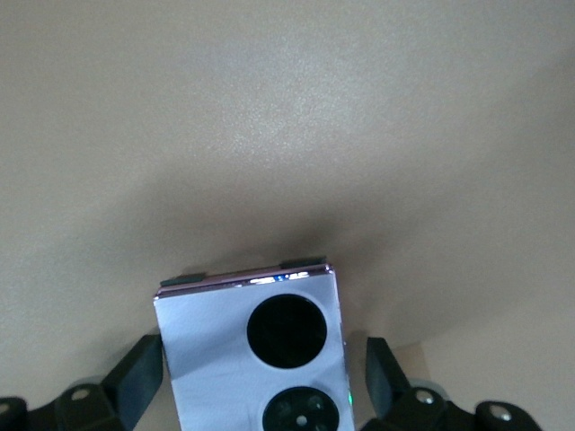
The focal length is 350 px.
Q1. Can you tell how far the pale-lilac flip phone seen at (256, 355) is from the camera (cm)?
A1. 13.7 centimetres.

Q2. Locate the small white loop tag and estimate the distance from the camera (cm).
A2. Not found.

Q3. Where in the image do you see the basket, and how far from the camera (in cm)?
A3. Not in this picture.

Q4. Please verify whether the lens is less than 20 centimetres from point (447, 330). (Y/N)
A4. Y.

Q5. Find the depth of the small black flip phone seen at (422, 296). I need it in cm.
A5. No small black flip phone in this image.

